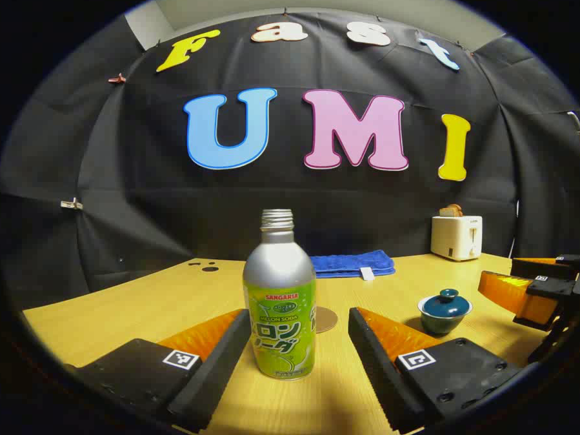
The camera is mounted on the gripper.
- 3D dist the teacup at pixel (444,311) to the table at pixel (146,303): 51 centimeters.
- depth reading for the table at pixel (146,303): 31 centimeters.
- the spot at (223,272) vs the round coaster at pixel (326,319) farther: The spot at (223,272).
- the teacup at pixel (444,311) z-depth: 18 centimeters.
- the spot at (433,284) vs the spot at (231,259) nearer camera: The spot at (433,284).
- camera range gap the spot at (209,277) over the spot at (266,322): 38 centimeters.
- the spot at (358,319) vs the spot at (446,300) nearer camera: The spot at (358,319).
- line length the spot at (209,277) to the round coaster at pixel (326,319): 37 centimeters.
